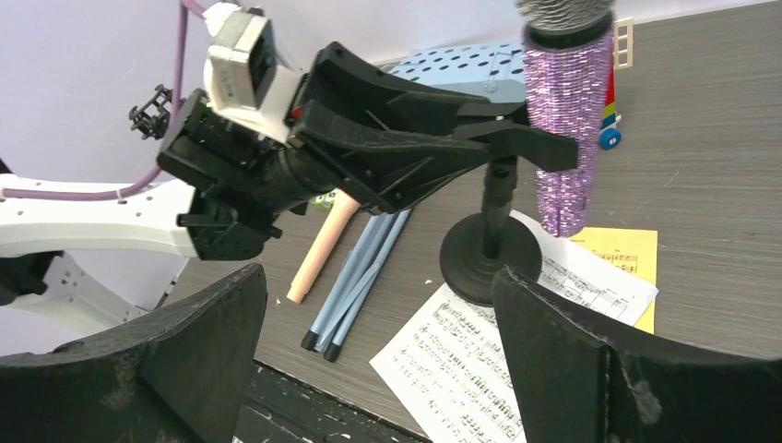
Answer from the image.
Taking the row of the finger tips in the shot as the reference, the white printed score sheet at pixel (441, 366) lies below it.
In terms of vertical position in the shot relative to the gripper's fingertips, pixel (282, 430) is further down.
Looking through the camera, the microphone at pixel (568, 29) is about 18.9 cm away.
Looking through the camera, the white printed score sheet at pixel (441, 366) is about 50.1 cm away.
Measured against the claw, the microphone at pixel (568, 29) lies right.
